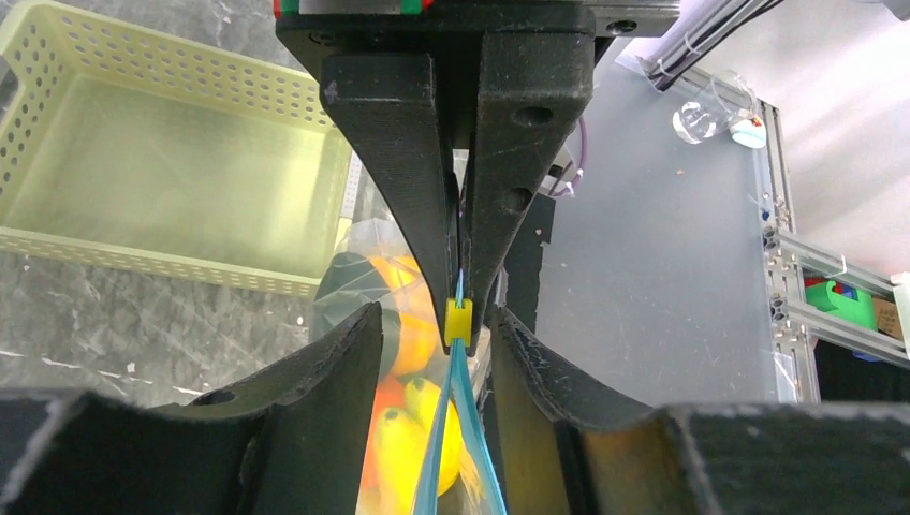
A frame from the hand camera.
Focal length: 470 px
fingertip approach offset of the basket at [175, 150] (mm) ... 294
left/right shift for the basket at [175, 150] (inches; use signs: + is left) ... 10.9
